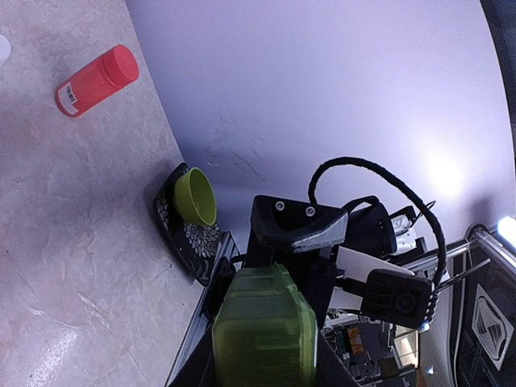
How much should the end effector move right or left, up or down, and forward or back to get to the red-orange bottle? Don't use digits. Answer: Left sixteen centimetres, then up nine centimetres, then forward twenty-four centimetres.
